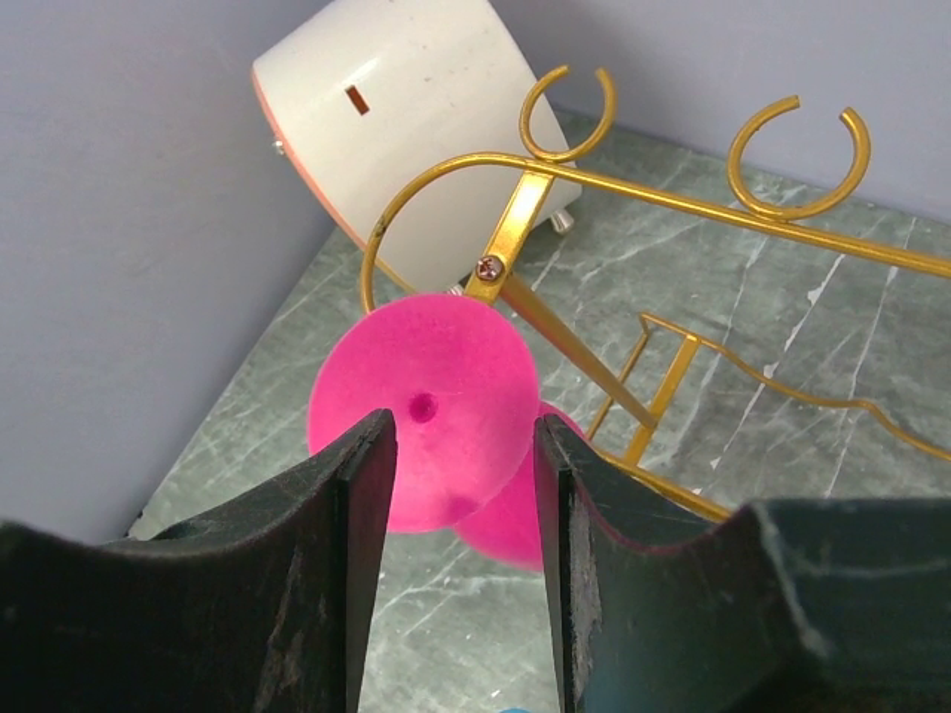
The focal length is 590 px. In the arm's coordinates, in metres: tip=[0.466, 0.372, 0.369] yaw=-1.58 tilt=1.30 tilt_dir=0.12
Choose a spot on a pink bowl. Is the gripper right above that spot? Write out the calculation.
Pink bowl: pixel (440, 360)
Where the gripper would land: (511, 440)
Error right in the picture ≈ -0.021 m
Error up in the picture ≈ 0.026 m
Picture right, in the arm's axes = (cos(yaw), sin(yaw)) = (cos(-1.58), sin(-1.58)) = (-0.009, -1.000)
Picture up, in the arm's axes = (-sin(yaw), cos(yaw)) = (1.000, -0.009)
Move = error right × picture right + error up × picture up = -0.021 × (-0.009, -1.000) + 0.026 × (1.000, -0.009) = (0.026, 0.021) m
New position = tip + move = (0.466, 0.372) + (0.026, 0.021) = (0.492, 0.393) m
Length of the move = √(0.026² + 0.021²) = 0.033 m
Lined up (within 0.02 m)? 0.033 ≥ 0.02, so no
